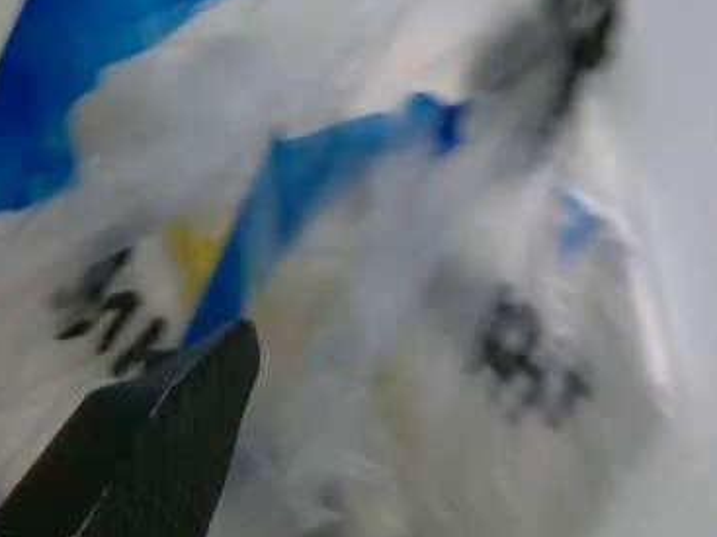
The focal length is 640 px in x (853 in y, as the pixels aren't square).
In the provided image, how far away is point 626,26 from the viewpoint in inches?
15.20

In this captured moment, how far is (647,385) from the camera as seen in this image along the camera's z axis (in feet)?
1.16

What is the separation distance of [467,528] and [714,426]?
0.506 feet

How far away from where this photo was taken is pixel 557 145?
0.38 meters

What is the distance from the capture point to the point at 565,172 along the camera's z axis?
0.38m

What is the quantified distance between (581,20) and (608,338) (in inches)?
5.71

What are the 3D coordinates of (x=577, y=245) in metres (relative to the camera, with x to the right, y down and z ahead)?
(0.132, -0.011, 0.371)

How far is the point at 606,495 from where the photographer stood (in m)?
0.36

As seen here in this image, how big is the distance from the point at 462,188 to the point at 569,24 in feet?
0.32

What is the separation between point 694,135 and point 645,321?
0.09 metres

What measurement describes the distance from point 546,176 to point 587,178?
0.082 feet

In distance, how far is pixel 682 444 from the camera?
35.0cm

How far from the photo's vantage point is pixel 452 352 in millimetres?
389

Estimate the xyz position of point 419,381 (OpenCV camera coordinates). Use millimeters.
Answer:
(38, 53, 393)

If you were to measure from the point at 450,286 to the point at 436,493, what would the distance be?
97 millimetres

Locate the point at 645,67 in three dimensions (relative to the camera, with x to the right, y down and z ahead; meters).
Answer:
(0.178, -0.094, 0.378)

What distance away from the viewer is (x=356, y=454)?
40.0cm

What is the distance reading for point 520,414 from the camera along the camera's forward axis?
374mm
